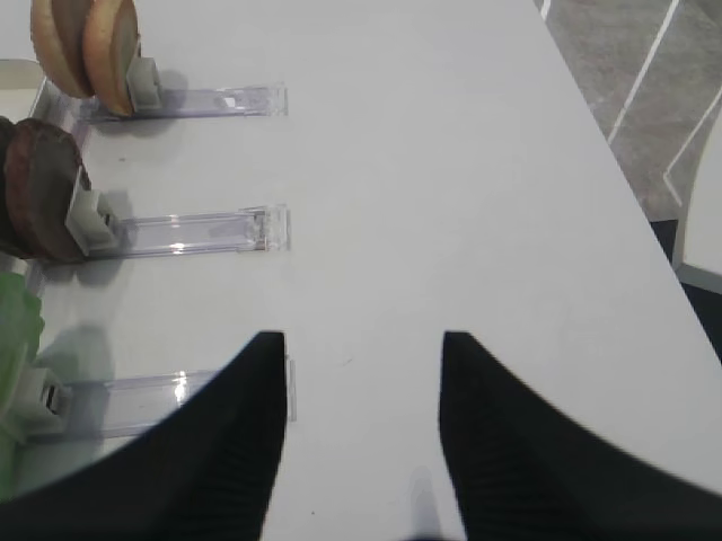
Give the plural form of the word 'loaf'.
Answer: Loaves
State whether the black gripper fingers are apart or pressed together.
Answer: The black gripper fingers are apart.
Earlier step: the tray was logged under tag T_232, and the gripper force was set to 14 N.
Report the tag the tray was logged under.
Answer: The tray was logged under tag T_232.
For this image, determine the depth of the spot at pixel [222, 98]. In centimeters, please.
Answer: 45.7 cm
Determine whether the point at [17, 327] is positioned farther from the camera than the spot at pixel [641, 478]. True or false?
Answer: true
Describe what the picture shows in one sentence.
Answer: A black gripper is above a white table, with tan, brown and green rounded items standing along clear plastic rails at the left.
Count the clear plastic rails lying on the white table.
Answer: Three rails
